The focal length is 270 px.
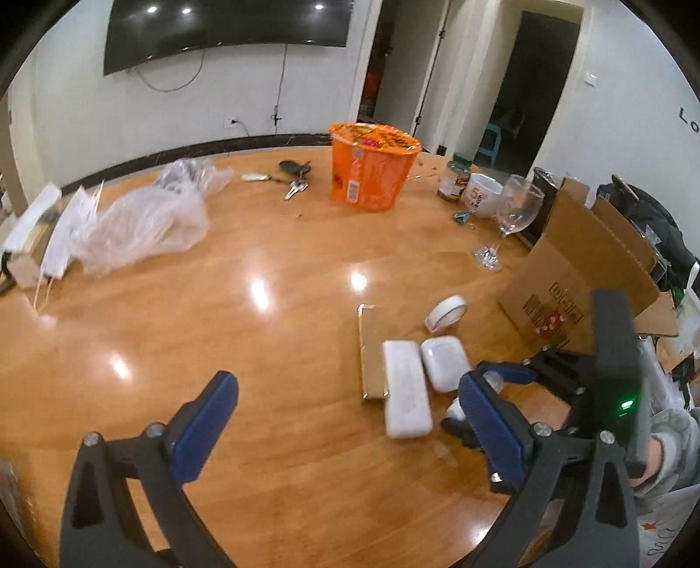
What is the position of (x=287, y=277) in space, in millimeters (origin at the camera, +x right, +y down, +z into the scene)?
(-65, -20, 278)

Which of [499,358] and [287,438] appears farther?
[499,358]

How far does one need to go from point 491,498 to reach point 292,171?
0.52 m

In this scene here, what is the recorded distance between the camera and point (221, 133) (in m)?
1.44

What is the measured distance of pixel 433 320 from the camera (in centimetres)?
24.3

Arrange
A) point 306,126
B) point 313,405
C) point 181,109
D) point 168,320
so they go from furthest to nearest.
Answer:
point 306,126, point 181,109, point 168,320, point 313,405

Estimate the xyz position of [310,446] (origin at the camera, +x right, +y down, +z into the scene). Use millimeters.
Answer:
(-28, 111, 174)

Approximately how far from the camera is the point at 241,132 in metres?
1.50

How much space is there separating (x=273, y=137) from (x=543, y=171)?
1.79 m

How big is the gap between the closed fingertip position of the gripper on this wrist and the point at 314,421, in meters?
0.09

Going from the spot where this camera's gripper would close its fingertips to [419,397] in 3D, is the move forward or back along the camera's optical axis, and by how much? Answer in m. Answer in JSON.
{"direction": "forward", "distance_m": 0.064}

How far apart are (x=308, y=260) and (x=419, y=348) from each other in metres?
0.15

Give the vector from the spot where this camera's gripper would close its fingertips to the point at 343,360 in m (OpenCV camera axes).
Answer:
(-0.004, 0.021, 0.097)

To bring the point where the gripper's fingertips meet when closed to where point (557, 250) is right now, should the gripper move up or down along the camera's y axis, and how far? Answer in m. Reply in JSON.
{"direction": "up", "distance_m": 0.081}

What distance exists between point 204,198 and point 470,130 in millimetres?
2478

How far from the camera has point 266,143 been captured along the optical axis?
1.63 meters

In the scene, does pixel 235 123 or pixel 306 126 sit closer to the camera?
pixel 235 123

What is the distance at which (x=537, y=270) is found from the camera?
240mm

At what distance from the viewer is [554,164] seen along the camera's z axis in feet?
3.99

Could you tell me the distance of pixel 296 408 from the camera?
0.631ft

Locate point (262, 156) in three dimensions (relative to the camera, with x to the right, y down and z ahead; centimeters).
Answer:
(-17.7, -28.6, 47.7)

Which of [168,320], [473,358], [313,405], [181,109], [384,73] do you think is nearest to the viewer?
[313,405]

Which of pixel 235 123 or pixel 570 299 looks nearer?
pixel 570 299

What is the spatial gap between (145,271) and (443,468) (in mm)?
363

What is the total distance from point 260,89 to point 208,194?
157.8 centimetres

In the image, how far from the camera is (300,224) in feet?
1.12

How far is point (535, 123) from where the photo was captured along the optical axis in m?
2.37
